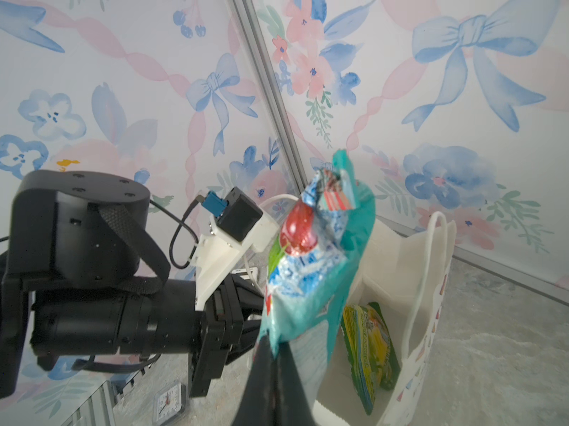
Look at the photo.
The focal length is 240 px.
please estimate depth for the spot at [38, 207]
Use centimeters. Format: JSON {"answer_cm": 12.8}
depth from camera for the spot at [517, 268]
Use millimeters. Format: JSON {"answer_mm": 465}
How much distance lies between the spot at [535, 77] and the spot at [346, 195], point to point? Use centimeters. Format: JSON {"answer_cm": 38.3}
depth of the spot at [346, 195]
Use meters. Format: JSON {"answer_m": 0.083}
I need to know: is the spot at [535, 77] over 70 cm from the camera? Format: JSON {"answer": false}
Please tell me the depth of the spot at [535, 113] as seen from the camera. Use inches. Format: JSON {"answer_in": 12.6}
